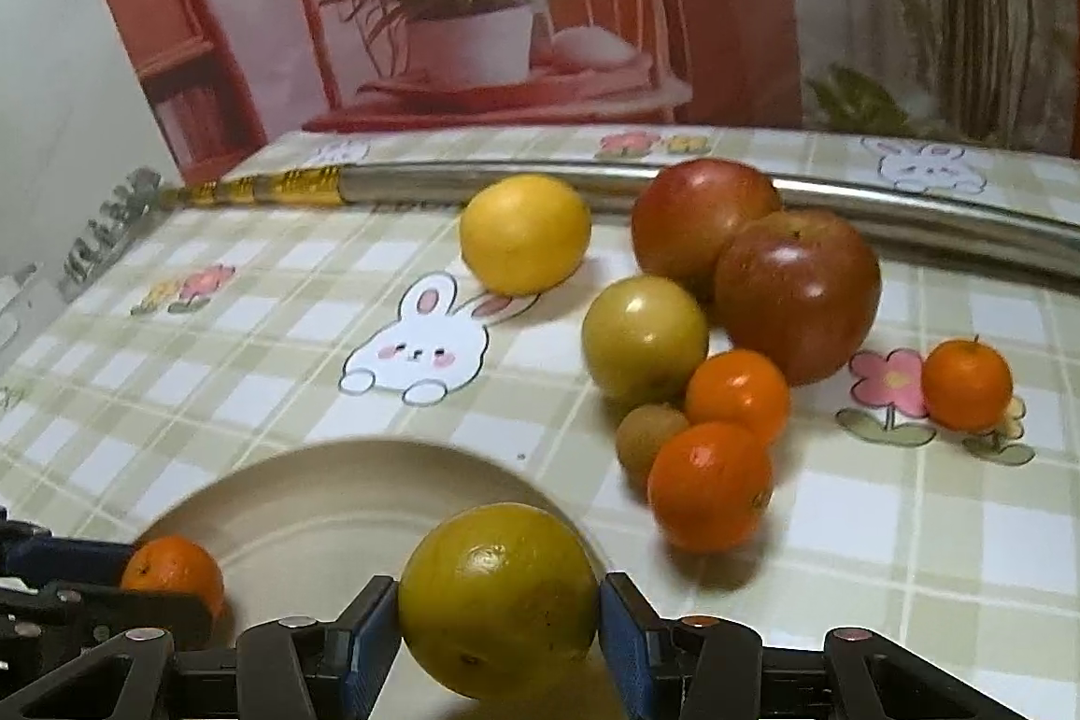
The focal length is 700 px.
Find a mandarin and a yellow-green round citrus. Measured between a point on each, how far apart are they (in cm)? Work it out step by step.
Mandarin: pixel (174, 578), depth: about 20.4 cm
Yellow-green round citrus: pixel (500, 601), depth: about 12.5 cm
Gap across the image: about 10.7 cm
Depth gap = 20.4 - 12.5 = 7.9 cm
Distance = sqrt(gap across the image^2 + depth gap^2) = sqrt(10.7^2 + 7.9^2) = 13.3 cm
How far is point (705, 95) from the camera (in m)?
0.617
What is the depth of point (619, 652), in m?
0.115
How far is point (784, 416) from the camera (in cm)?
21.5
